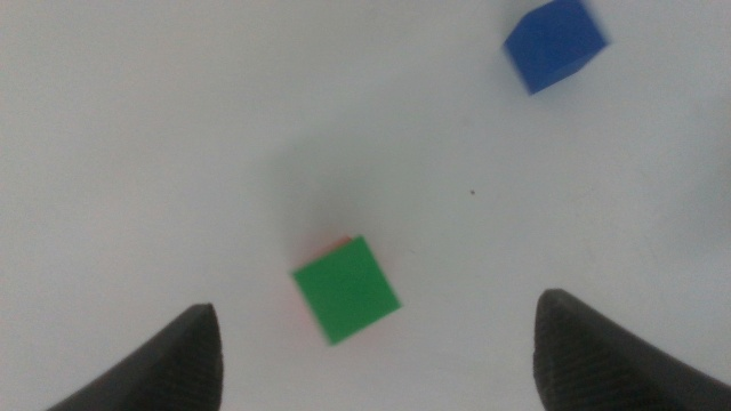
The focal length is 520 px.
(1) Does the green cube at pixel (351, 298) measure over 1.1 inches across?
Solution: yes
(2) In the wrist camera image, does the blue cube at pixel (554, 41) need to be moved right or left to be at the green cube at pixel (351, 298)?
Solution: left
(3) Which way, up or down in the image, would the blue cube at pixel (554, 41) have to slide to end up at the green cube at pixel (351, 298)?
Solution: down
